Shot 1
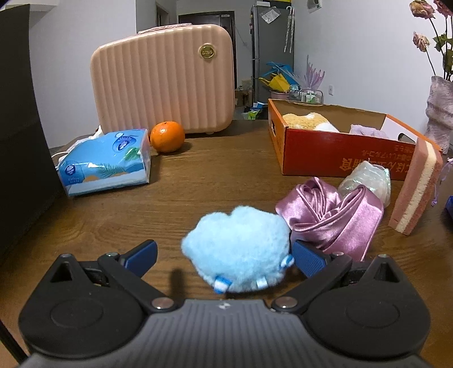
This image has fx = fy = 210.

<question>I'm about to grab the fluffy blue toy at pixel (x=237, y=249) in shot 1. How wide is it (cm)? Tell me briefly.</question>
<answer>roughly 7.6 centimeters</answer>
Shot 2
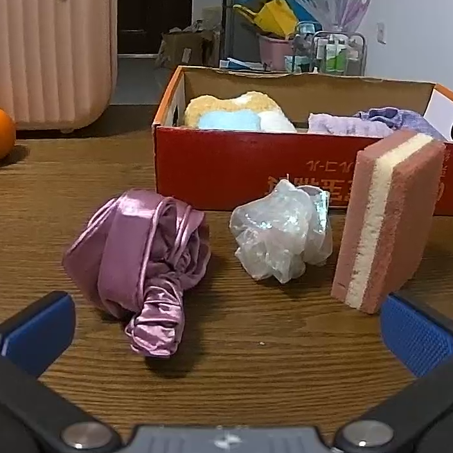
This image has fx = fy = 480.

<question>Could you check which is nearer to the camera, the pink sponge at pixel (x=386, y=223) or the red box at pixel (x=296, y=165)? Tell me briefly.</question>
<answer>Closer: the pink sponge</answer>
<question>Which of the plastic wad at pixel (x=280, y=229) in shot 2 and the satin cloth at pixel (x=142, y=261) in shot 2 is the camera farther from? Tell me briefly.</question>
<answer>I'd go with the plastic wad.</answer>
